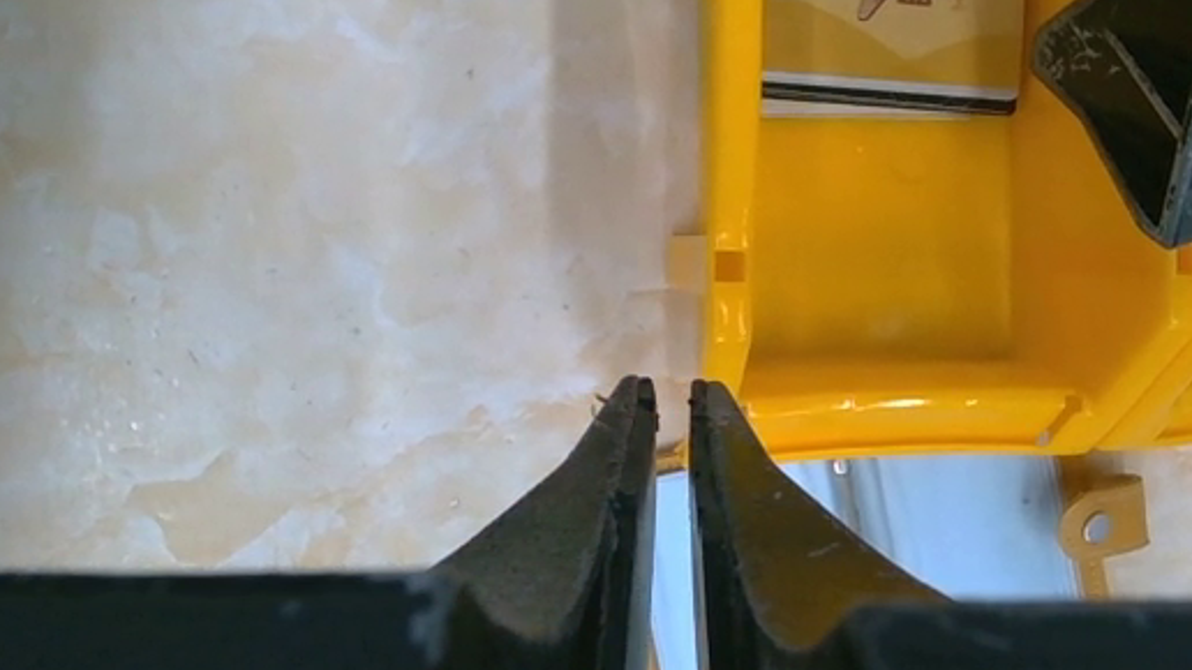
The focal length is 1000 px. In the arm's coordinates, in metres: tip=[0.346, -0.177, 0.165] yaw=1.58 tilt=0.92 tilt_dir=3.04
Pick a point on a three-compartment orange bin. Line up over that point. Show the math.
Three-compartment orange bin: at (952, 310)
Where the gripper would land: (672, 404)
Gap right in the image ≈ 0.109 m
Gap up in the image ≈ 0.014 m
Image right, in the arm's axes = (cos(yaw), sin(yaw)) = (cos(1.58), sin(1.58)) = (-0.009, 1.000)
Image up, in the arm's axes = (-sin(yaw), cos(yaw)) = (-1.000, -0.009)
Move = gap right · image right + gap up · image up = 0.109 · (-0.009, 1.000) + 0.014 · (-1.000, -0.009) = (-0.015, 0.109) m
Goal = tip + move = (0.346, -0.177) + (-0.015, 0.109) = (0.331, -0.068) m
Distance to move = √((-0.015)² + 0.109²) = 0.110 m
Lined up before moving (within 0.02 m)? 0.110 ≥ 0.02, so no
